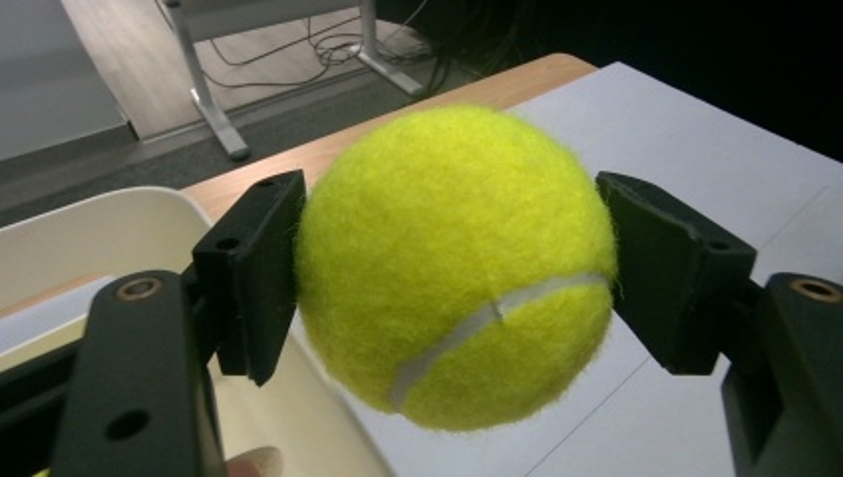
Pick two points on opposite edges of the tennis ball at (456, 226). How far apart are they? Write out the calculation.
Actual size ≈ 5.4 cm
Edge pixels: (456, 106), (456, 430)
Size in pixels = 430 − 106 = 324 px
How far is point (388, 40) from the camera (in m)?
2.256
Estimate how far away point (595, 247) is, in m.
0.067
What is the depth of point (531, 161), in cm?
6.5
